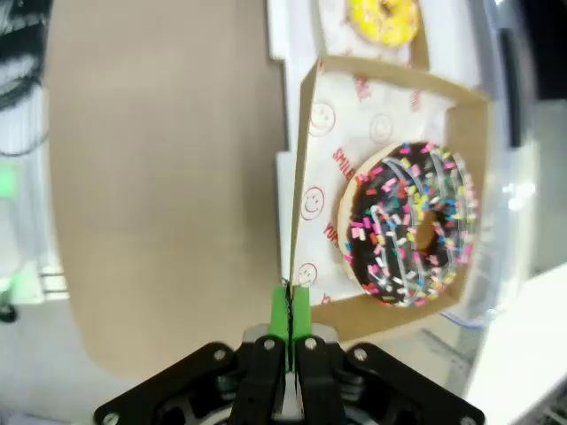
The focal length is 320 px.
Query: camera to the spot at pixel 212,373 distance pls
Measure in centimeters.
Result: 9.4 cm
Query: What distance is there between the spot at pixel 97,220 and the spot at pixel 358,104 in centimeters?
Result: 28.7 cm
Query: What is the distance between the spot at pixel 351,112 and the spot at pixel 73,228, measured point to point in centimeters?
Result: 30.6 cm
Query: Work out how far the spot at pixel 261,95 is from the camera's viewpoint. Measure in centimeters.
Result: 33.0 cm
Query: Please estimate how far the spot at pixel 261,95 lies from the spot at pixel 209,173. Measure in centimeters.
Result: 10.3 cm
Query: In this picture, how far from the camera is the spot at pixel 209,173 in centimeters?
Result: 33.2 cm
